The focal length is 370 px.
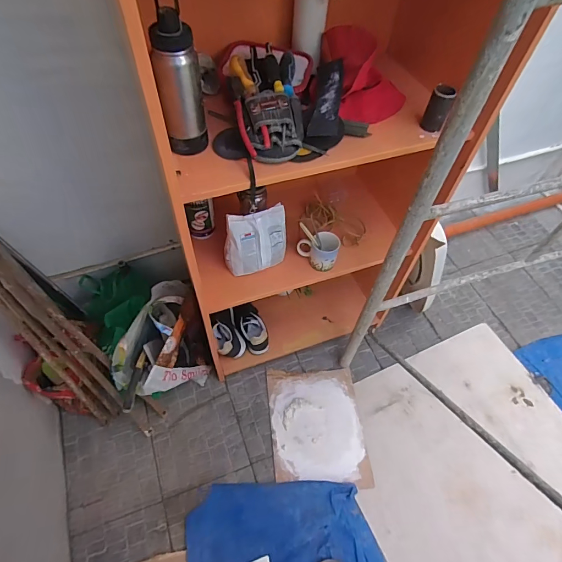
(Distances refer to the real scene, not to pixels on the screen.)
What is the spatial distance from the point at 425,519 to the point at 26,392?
1313 millimetres

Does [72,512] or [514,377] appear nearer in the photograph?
[72,512]

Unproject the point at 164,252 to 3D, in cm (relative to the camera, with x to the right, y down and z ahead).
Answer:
(-47.2, -11.7, 150.5)

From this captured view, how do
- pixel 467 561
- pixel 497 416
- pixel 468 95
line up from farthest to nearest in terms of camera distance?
1. pixel 497 416
2. pixel 467 561
3. pixel 468 95

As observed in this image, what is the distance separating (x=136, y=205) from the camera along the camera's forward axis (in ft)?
4.884

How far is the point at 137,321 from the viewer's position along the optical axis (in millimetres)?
1132

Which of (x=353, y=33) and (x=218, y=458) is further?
(x=218, y=458)

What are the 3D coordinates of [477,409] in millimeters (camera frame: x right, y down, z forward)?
(742, 488, 1410)

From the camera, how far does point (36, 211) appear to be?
1222mm

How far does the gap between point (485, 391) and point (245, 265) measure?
42.36 inches

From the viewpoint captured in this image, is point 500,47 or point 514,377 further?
point 514,377

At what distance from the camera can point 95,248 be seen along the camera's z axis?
1418mm

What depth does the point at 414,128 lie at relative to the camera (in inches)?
32.99

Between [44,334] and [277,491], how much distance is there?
2.832ft

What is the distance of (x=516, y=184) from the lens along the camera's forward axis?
6.759ft

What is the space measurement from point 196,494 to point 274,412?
0.364 metres

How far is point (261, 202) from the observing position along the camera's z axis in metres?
1.041

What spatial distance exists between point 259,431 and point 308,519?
1.019 ft

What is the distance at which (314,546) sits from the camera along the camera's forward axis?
3.743 ft

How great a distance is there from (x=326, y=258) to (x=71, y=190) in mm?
924

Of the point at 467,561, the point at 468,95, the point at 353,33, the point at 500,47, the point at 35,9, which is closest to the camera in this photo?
the point at 500,47

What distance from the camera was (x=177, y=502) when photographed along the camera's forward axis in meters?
1.196

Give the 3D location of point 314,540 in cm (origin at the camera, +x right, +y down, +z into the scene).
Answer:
(10.3, 80.1, 115.1)
